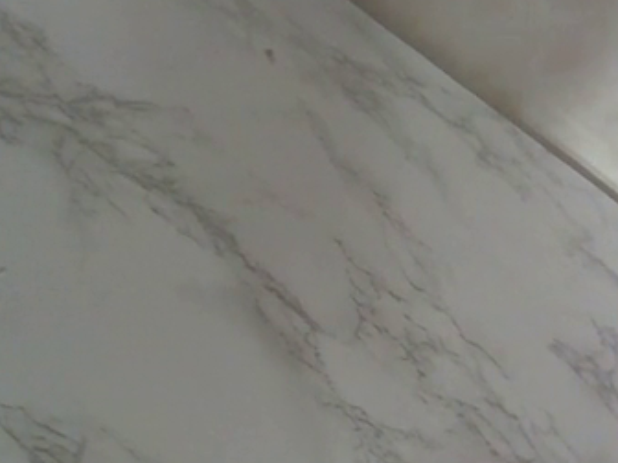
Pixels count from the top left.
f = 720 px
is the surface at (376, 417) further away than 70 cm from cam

No.

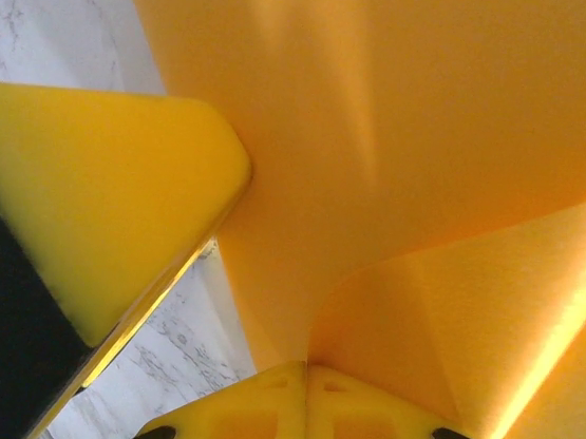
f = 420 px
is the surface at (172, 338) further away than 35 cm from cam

No.

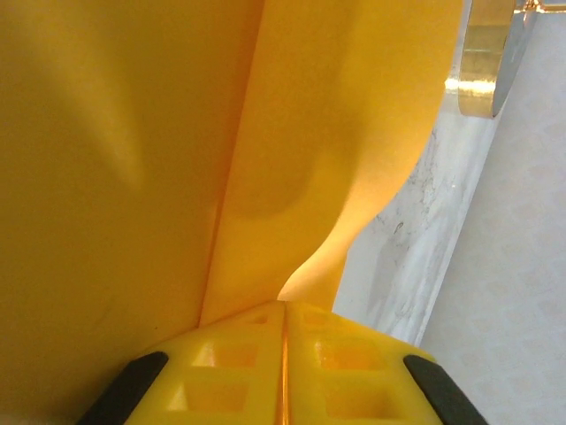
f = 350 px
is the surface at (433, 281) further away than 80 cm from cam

No.

